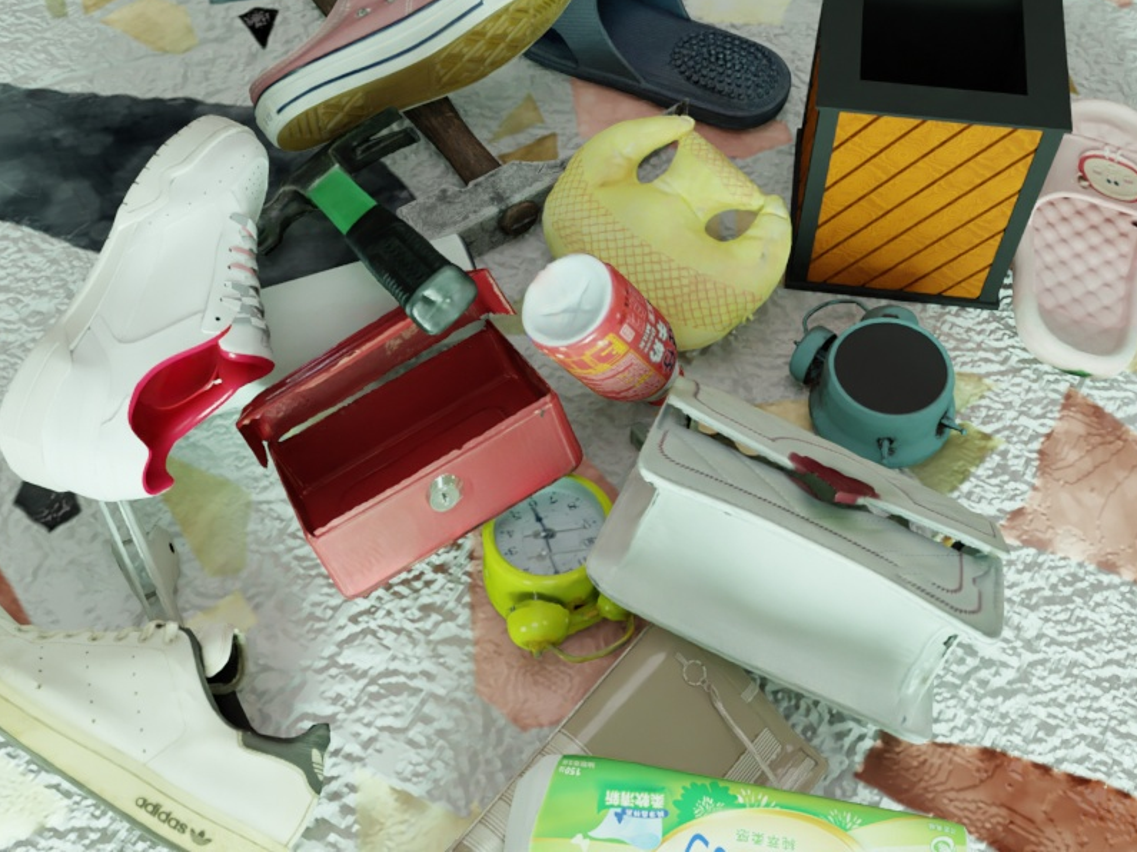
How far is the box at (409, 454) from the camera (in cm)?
73.6
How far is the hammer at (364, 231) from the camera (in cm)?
75.2
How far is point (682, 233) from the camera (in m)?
0.803
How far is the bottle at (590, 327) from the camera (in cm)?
76.2
